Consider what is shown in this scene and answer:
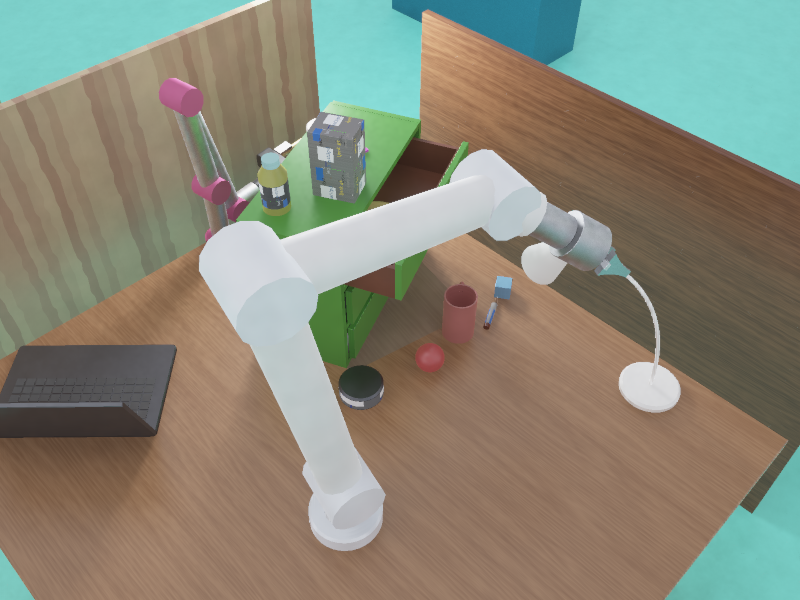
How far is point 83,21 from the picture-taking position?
372.9 cm

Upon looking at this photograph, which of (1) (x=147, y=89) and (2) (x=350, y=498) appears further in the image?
(1) (x=147, y=89)

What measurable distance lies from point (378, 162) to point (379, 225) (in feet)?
1.815

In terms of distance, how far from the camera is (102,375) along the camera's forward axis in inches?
58.72

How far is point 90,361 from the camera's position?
4.969 ft

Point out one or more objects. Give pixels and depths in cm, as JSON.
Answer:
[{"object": "ball", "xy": [429, 357], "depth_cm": 147.7}, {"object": "laptop", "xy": [86, 382], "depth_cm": 147.8}]

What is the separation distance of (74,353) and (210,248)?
0.843 metres

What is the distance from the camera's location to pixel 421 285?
167.8 cm

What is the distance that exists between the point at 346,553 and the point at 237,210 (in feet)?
2.681

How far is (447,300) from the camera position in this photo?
1.547m

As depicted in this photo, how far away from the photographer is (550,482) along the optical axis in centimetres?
135.2

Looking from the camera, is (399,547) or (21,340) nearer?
(399,547)

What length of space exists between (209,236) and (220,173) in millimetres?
165

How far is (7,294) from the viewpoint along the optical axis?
1.615m

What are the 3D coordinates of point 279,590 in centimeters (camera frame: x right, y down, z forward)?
(-18.9, 45.5, 121.9)

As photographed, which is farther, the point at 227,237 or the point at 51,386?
the point at 51,386

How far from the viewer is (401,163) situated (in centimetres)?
161.1

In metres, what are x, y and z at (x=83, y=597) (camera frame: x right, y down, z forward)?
(-0.492, 0.463, 1.210)
